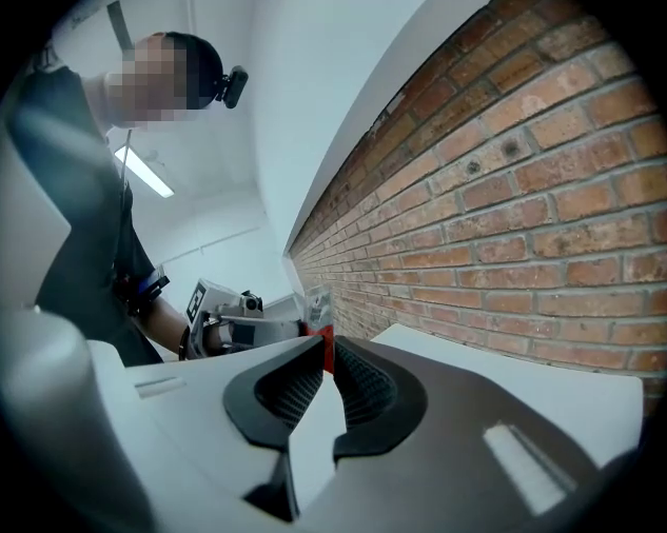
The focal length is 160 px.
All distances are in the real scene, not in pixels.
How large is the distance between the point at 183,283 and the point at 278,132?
3231 mm

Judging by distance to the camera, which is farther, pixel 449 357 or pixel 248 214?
pixel 248 214

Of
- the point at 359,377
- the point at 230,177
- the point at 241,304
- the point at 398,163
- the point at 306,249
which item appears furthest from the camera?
the point at 230,177

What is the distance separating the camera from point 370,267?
0.70 metres

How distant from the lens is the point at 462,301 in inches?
13.80

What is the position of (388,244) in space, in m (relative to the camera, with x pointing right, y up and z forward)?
(0.194, 0.076, 0.542)

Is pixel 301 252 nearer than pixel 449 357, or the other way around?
pixel 449 357

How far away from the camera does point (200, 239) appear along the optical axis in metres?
2.50

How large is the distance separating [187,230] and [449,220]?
3815mm

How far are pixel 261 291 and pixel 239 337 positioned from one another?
294.2 cm

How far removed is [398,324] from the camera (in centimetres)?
62.7

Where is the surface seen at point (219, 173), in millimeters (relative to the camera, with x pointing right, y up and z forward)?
(-1952, 1594, 2128)

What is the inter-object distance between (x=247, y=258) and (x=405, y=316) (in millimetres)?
2909

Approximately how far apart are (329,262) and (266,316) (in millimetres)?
2249

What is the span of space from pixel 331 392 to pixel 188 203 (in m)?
3.90

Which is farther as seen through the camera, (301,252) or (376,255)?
(301,252)

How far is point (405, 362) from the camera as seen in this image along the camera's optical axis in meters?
0.07

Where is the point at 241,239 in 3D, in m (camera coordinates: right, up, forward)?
(-1.743, 0.506, 2.745)

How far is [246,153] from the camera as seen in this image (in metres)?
2.00

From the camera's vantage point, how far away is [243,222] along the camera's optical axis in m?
2.77

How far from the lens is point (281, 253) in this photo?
264.4 cm

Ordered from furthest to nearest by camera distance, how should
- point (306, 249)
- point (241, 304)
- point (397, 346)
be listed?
point (306, 249)
point (397, 346)
point (241, 304)

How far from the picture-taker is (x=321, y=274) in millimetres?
1439
